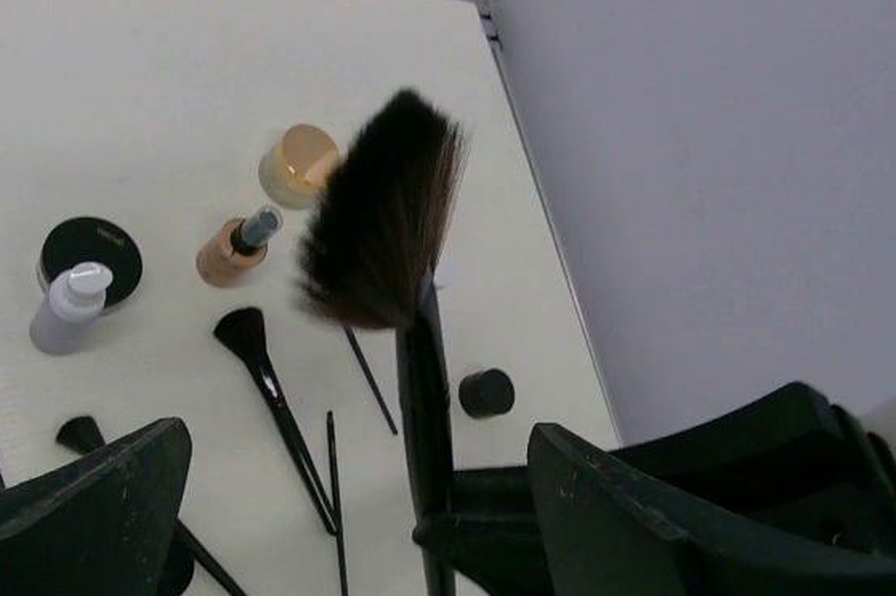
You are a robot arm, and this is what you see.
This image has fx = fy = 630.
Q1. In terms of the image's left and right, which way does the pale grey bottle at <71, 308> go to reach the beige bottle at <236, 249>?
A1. right

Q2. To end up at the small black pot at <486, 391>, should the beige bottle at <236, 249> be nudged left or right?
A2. right

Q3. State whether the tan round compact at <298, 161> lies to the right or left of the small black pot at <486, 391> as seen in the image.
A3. left

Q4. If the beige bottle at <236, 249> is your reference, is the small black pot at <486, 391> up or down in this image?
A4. down

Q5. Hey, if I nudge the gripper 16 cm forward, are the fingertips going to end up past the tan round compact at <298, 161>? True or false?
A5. false

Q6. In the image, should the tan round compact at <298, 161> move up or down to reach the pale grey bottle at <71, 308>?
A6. down

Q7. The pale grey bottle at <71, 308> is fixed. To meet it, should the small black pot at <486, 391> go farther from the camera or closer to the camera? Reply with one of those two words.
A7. closer

